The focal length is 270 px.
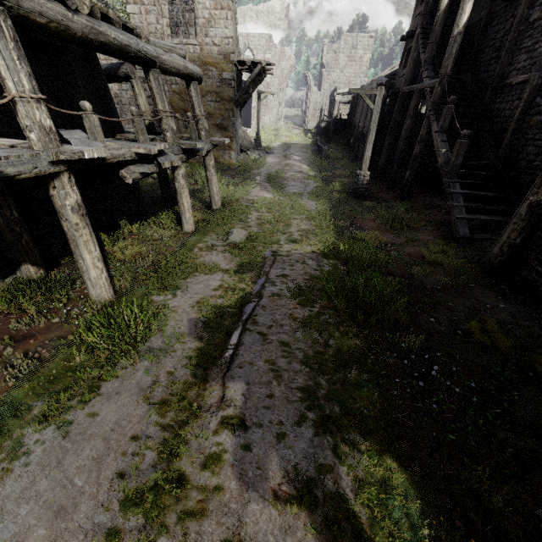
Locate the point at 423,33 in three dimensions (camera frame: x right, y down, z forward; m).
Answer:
(7.89, -12.27, 13.99)

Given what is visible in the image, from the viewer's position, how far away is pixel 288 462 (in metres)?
2.91

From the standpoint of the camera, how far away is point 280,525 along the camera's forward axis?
2.45 metres

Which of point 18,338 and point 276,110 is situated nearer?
point 18,338

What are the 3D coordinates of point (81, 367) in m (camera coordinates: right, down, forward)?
(-2.62, 1.34, 3.75)

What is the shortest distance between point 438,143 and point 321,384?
11.6 metres

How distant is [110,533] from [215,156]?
20.2m

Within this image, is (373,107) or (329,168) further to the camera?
(329,168)

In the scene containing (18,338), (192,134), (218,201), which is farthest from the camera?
(218,201)

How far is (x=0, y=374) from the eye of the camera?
3.99 metres

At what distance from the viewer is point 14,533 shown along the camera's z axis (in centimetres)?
230

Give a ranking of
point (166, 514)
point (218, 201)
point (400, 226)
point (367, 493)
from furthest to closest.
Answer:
point (218, 201) → point (400, 226) → point (367, 493) → point (166, 514)

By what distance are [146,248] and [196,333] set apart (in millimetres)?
4423

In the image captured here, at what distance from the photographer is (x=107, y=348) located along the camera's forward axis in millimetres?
4047

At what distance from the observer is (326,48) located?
3972 centimetres

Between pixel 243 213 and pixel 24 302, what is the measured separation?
22.8 feet

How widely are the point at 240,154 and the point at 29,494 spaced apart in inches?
900

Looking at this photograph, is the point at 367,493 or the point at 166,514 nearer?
the point at 166,514

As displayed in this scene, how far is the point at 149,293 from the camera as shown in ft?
18.4

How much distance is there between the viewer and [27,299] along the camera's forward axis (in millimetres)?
5184

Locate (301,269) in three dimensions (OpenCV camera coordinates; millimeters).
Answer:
(763, -32, 6879)

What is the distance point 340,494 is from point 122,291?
549 cm

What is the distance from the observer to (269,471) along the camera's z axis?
9.30ft
